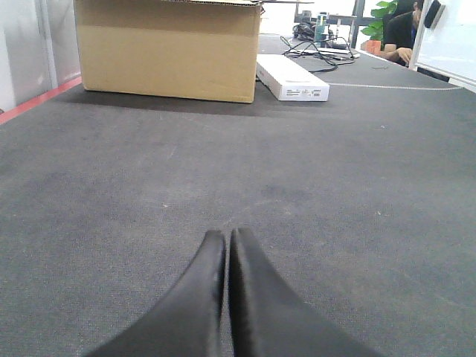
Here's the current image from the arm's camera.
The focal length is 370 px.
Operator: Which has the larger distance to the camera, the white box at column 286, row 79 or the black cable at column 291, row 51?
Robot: black cable
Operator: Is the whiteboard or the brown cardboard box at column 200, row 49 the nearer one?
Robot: brown cardboard box
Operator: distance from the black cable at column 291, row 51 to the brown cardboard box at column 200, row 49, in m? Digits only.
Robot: 1.184
